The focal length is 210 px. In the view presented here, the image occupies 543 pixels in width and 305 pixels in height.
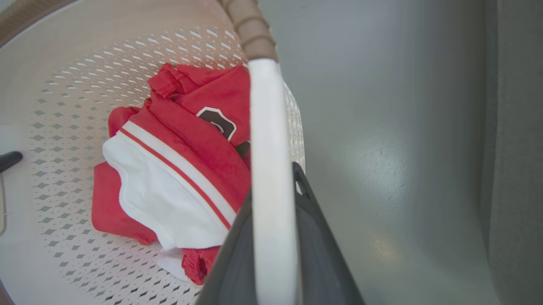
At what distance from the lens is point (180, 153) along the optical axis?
0.163m

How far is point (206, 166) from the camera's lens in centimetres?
16.4
